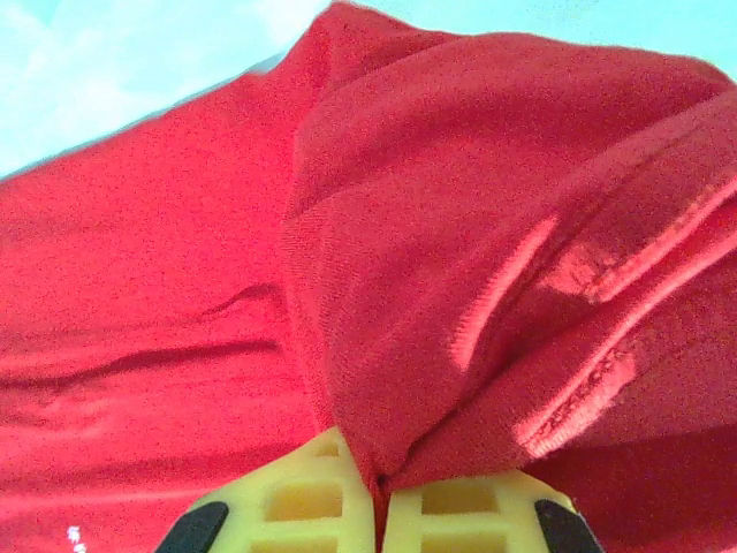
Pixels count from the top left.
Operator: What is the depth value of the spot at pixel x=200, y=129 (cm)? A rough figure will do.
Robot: Maybe 22 cm.
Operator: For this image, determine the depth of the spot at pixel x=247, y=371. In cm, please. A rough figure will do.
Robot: The spot at pixel x=247, y=371 sits about 24 cm away.
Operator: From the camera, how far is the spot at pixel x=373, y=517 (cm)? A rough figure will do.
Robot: I'd estimate 6 cm.
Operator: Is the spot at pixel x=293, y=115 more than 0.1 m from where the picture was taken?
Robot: yes
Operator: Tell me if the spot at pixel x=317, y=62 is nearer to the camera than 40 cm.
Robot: yes
